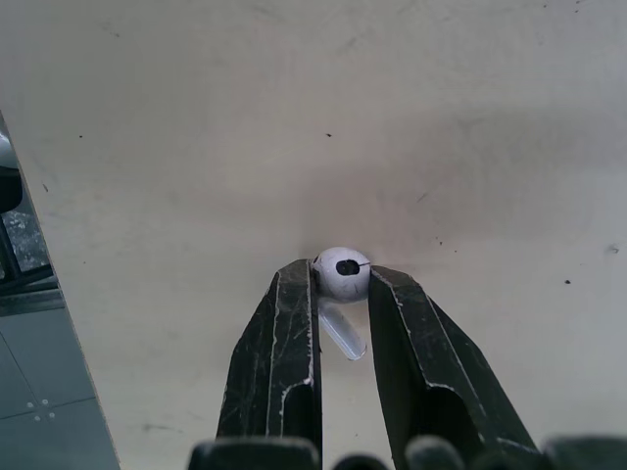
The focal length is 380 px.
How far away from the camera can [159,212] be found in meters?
0.096

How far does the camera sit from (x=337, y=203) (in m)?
0.095

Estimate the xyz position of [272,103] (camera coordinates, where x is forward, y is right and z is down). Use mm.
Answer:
(88, -10, -30)

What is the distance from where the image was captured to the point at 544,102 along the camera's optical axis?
0.287ft

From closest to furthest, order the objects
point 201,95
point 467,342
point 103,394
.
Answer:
1. point 467,342
2. point 201,95
3. point 103,394

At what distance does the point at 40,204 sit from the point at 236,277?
52 mm

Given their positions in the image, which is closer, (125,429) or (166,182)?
(166,182)

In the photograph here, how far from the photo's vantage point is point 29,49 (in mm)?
85

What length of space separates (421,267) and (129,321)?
0.266 ft

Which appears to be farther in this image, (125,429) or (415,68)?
(125,429)

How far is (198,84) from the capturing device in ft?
0.287

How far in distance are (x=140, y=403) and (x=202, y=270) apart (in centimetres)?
4.9

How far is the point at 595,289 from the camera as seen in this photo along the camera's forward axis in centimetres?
10.1

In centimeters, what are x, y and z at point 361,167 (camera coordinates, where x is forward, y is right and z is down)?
(9.2, 1.1, -1.6)

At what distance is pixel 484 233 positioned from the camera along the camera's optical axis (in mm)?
97

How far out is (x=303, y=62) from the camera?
0.282 feet

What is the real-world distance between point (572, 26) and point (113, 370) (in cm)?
14.6

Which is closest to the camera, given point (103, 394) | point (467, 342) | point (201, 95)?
point (467, 342)

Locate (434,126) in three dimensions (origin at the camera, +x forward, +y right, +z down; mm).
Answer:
(90, 28, -25)

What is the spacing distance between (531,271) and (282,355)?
0.073 m

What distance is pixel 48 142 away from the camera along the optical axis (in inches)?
3.59

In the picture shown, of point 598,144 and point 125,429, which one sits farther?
point 125,429

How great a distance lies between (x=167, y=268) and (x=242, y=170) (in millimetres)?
34
